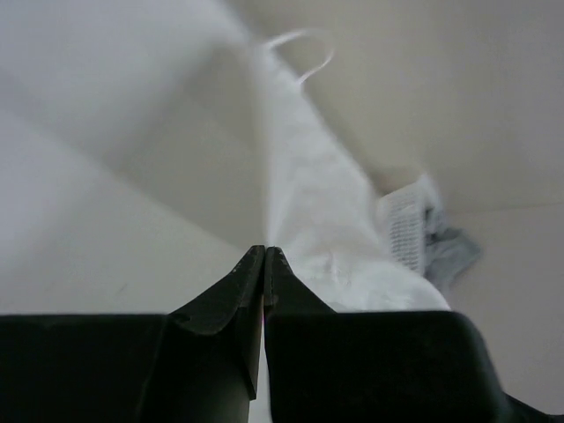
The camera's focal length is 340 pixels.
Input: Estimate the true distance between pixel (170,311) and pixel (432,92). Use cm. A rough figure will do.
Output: 50
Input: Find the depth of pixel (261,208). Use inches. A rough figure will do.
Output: 18
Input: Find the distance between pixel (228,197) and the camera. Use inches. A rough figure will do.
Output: 16
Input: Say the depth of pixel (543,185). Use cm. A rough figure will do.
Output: 72
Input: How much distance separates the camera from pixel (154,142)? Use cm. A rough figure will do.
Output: 33
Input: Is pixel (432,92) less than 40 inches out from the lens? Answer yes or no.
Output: yes
